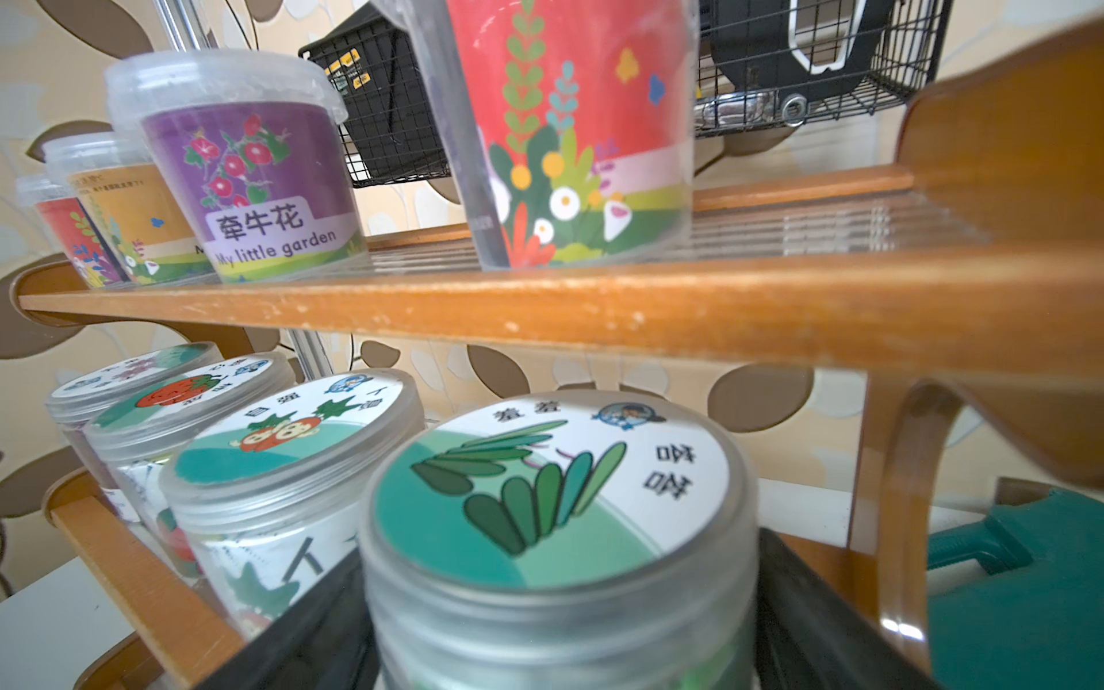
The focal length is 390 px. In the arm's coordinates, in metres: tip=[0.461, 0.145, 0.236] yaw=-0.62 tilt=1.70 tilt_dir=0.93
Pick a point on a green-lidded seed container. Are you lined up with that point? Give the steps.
Green-lidded seed container: at (549, 484)
Spot straight below the gripper: (563, 557)
Offset right in the picture ≈ 0.004 m
Offset up in the picture ≈ -0.014 m, ignoring height (the point only appears above the landing spot because of the viewpoint)
Picture right, in the arm's axes = (cos(yaw), sin(yaw)) = (cos(-0.62), sin(-0.62)) = (0.814, -0.581)
Picture up, in the arm's axes = (-sin(yaw), cos(yaw)) = (0.581, 0.814)
Move = offset right × picture right + offset up × picture up = 0.004 × (0.814, -0.581) + (-0.014) × (0.581, 0.814) = (-0.005, -0.014) m
New position = tip + move = (0.461, 0.145) + (-0.005, -0.014) = (0.456, 0.131) m
Length of the move = √((-0.005)² + (-0.014)²) = 0.015 m
Lined up (within 0.02 m)? 0.015 < 0.02, so yes
